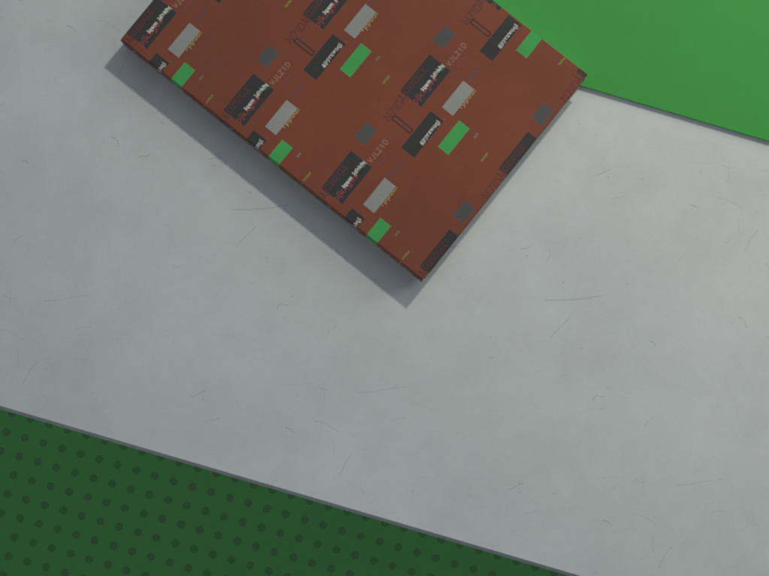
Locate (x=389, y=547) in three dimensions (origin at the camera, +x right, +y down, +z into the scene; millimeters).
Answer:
(5, 256, 1392)

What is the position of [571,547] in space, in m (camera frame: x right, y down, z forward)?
(0.104, 0.144, 0.785)

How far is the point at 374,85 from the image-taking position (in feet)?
2.593

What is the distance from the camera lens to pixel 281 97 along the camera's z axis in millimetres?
790

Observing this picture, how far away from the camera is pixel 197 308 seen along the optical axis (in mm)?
796

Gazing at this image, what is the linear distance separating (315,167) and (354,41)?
0.245 ft

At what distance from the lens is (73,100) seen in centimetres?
80.5

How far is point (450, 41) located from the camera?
79.2 centimetres

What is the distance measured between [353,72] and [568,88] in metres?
0.121

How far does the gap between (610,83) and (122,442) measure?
34.2 cm

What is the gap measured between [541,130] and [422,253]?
96 mm

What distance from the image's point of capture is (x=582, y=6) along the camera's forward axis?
2.646ft

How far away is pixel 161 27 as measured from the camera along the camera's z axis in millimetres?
793

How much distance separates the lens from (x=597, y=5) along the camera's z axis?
807 millimetres

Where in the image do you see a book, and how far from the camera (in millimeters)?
[369,101], 790 millimeters
